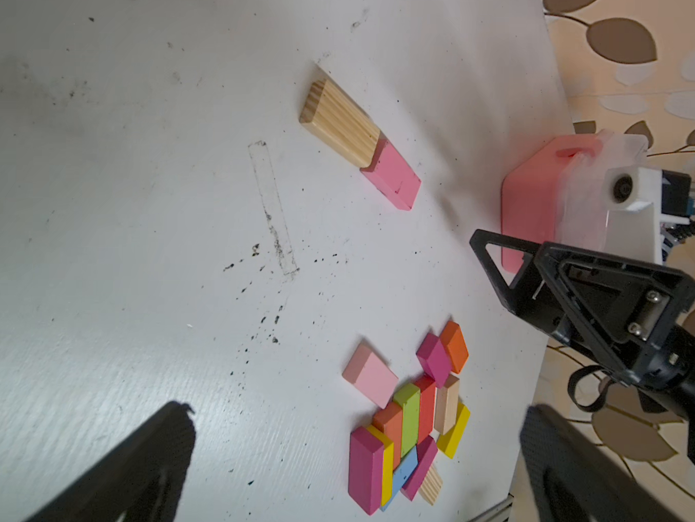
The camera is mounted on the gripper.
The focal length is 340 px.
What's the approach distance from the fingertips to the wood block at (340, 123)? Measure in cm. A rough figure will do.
about 17 centimeters

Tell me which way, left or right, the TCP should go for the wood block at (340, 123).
left

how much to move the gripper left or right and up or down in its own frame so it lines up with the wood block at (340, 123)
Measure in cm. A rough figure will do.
left by 1 centimeter, up by 4 centimeters

